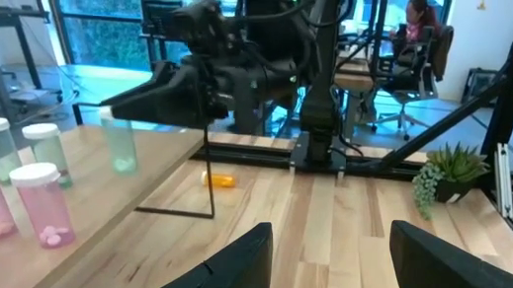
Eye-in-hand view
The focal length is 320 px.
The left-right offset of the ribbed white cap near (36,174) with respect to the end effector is 0.204 m to the left.
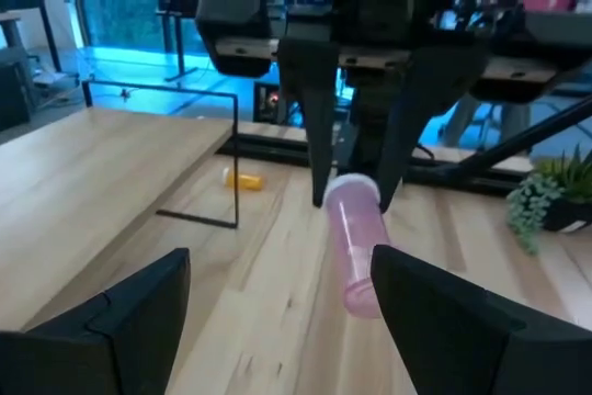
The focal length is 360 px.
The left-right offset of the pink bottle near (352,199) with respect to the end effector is 0.037 m to the right.
